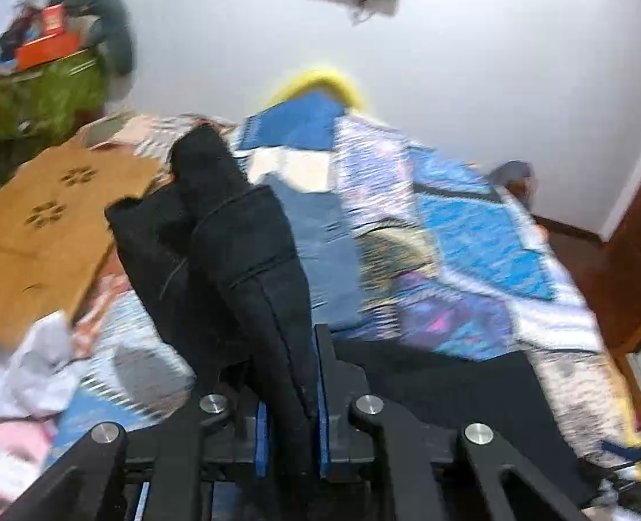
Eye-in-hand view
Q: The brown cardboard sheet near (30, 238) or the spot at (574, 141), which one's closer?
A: the brown cardboard sheet near (30, 238)
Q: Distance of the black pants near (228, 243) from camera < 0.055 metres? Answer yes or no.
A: no
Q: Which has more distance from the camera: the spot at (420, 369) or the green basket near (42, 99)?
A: the green basket near (42, 99)
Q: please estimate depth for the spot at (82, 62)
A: 1.041 metres
